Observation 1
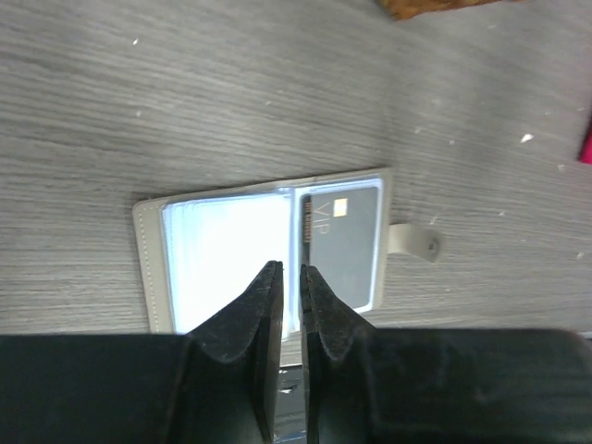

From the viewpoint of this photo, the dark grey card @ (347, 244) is 255 millimetres away.
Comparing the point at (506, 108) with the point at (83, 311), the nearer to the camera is the point at (83, 311).
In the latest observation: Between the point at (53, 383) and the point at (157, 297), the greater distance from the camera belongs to the point at (157, 297).
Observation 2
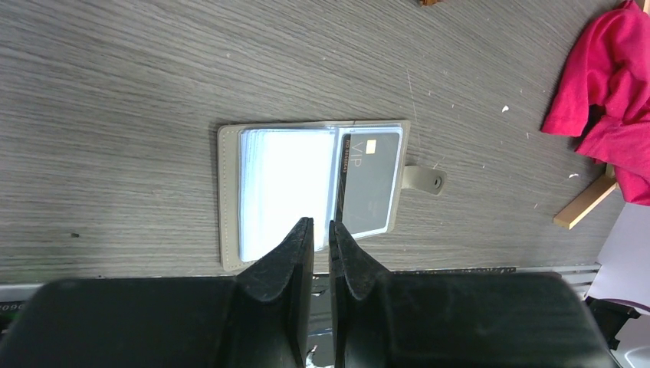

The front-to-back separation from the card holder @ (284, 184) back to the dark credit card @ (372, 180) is 38 millimetres.
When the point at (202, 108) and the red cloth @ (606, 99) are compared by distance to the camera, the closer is the point at (202, 108).
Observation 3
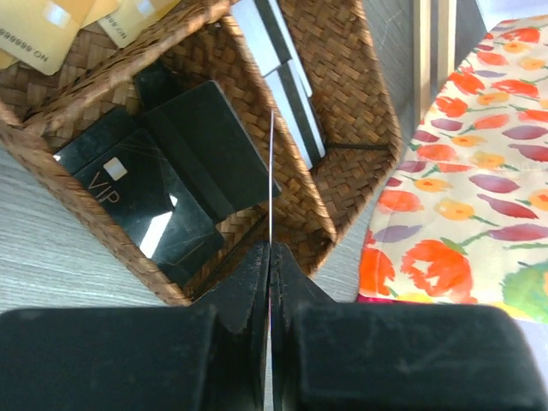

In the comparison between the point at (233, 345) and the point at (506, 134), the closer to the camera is the point at (233, 345).
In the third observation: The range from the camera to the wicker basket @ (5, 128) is 123 millimetres.
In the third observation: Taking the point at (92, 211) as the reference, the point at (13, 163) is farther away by 46 millimetres.
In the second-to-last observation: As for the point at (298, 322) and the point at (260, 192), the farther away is the point at (260, 192).
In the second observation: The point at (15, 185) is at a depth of 164 millimetres.
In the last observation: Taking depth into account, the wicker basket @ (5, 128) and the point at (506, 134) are 340 millimetres apart.
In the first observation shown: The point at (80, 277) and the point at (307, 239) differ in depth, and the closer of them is the point at (80, 277).
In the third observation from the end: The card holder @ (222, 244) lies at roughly 218 millimetres from the camera.
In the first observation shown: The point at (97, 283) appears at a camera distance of 199 millimetres.
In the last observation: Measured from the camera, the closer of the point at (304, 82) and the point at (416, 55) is the point at (304, 82).
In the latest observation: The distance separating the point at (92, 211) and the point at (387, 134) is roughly 213 millimetres.
